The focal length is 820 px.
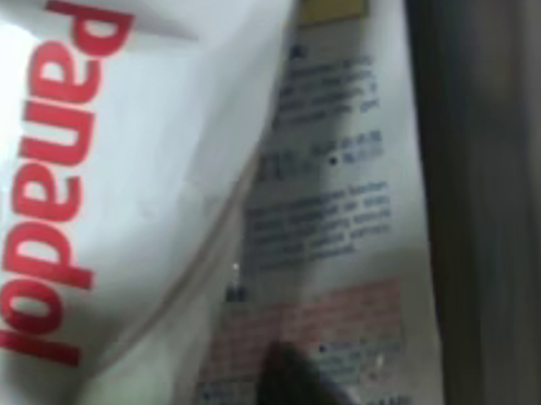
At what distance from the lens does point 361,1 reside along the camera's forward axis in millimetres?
124

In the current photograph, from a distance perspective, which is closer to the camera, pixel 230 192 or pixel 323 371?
pixel 230 192

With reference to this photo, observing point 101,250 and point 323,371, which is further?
point 323,371

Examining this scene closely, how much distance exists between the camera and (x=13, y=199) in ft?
0.316

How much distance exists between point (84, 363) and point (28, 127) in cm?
3.0

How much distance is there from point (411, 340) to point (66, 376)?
0.219 ft

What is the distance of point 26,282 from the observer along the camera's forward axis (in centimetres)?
9.9

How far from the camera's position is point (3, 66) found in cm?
9.2

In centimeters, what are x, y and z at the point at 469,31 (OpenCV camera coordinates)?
(3.8, -3.3, 16.5)

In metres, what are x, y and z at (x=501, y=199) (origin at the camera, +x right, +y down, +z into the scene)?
(0.046, -0.001, 0.180)

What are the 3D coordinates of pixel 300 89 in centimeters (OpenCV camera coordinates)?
(0.4, -1.8, 12.8)

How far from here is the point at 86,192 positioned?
9.7 centimetres

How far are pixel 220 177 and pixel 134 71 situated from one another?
0.055ft

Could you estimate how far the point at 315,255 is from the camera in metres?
0.139

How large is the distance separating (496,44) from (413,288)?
5.4cm

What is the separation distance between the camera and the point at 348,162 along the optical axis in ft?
0.441

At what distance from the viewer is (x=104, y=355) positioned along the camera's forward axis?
0.336 ft

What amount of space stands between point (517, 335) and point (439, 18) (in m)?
0.072

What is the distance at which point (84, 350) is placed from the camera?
0.335 feet

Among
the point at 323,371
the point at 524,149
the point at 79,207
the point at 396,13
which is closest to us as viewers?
the point at 79,207

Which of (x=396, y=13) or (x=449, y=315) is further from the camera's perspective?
(x=449, y=315)

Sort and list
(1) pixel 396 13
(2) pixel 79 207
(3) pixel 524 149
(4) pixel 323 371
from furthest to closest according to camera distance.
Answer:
(3) pixel 524 149
(4) pixel 323 371
(1) pixel 396 13
(2) pixel 79 207

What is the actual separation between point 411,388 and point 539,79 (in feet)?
0.217
